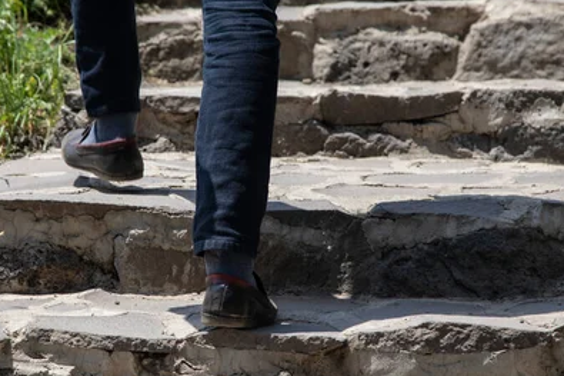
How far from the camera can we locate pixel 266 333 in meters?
4.36

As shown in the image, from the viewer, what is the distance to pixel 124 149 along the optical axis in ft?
17.2

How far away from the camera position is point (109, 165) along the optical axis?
523 cm

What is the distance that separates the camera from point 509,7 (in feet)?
24.0

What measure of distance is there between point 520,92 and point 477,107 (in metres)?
0.15

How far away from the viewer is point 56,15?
8.12m

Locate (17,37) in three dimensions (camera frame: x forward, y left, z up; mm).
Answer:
(7388, 899, 511)

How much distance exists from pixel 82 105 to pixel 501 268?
2.23 meters

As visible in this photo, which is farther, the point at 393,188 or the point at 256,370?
the point at 393,188

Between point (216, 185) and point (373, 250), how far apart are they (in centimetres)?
100

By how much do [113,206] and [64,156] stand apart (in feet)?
1.22

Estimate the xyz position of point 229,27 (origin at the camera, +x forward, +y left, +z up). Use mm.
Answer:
(4097, 100, 301)

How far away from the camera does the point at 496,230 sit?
4871mm

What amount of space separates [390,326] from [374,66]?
304cm

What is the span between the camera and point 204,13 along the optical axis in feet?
13.8

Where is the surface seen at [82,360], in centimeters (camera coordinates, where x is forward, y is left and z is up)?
(448, 41, -36)

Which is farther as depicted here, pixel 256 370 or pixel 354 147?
pixel 354 147

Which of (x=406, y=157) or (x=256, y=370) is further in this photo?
(x=406, y=157)

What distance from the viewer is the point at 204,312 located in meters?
4.25

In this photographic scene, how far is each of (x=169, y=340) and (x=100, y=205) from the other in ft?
2.44

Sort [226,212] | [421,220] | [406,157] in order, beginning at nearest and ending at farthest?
[226,212], [421,220], [406,157]

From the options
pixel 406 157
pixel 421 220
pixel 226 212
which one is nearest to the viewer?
pixel 226 212

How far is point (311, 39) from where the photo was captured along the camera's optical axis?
743 centimetres
